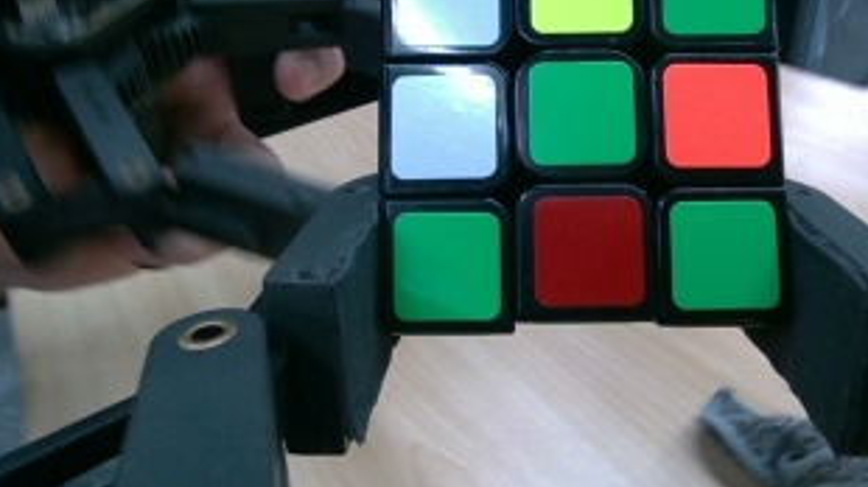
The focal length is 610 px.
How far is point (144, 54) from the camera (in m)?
0.170
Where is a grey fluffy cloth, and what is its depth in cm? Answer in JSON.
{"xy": [821, 482], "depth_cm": 19.8}
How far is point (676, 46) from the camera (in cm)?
8.4
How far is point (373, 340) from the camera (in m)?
0.078
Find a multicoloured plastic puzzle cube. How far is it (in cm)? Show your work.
Location: (583, 149)
Edge pixels: (382, 131), (779, 131)
Apparent span = 779 - 382 = 397 px
Physical span ≈ 5.4 cm
Depth = focal length × physical span / apparent span = 610 × 5.4 / 397 = 8.3 cm
